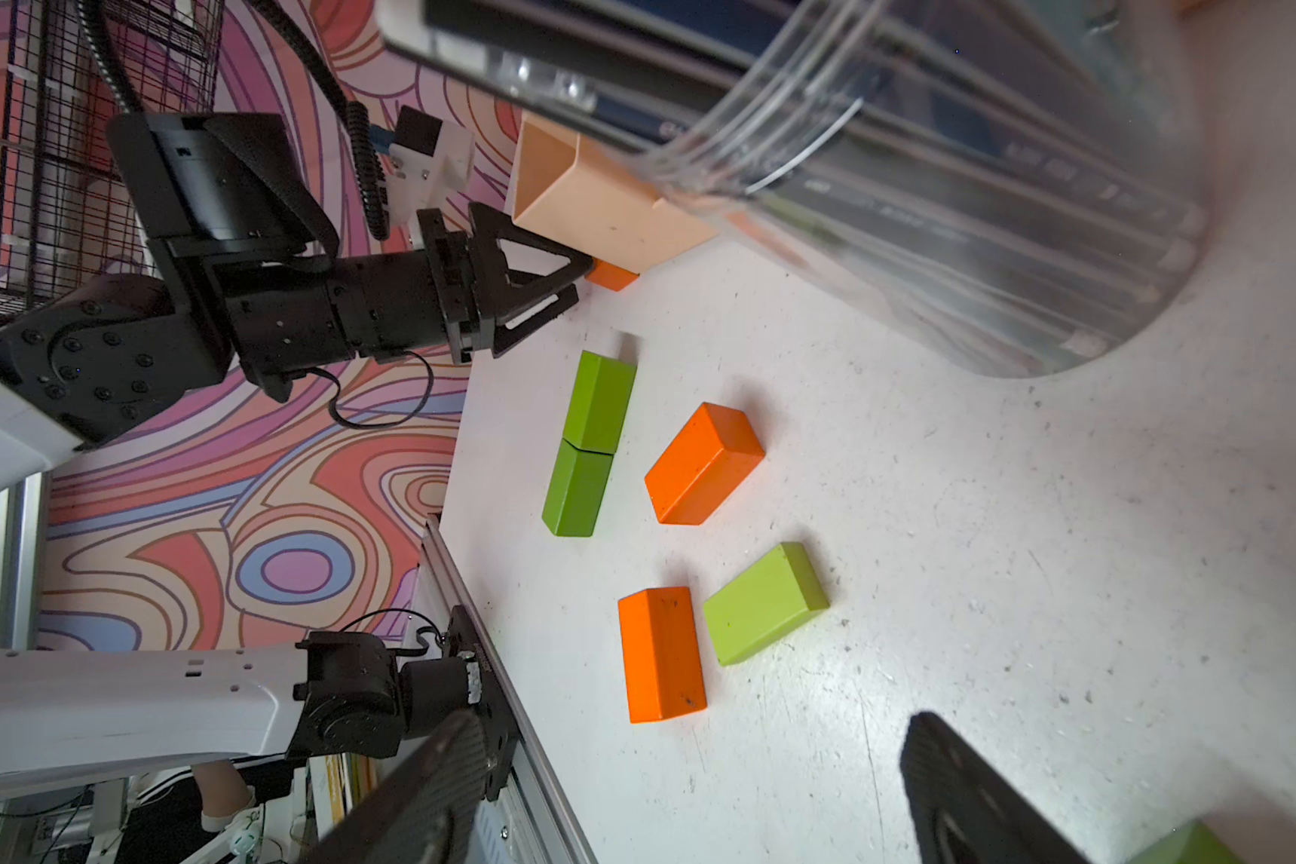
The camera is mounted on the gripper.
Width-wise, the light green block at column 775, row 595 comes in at 3.1 cm.
